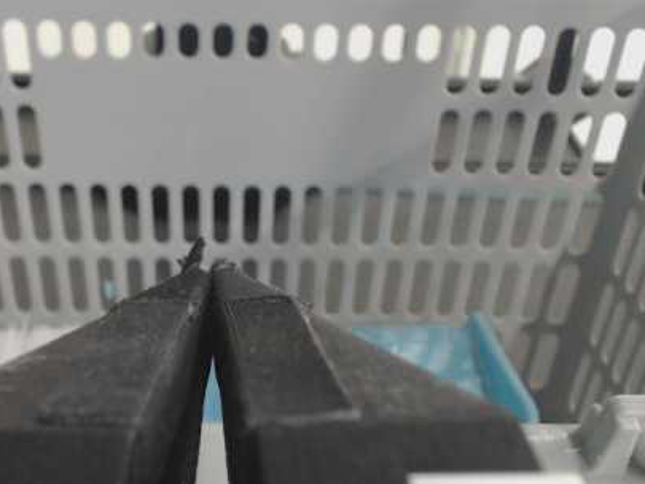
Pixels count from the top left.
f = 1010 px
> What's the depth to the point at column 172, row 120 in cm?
50 centimeters.
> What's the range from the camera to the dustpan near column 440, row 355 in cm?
49 centimeters.
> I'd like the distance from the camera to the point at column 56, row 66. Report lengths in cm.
47 centimeters.
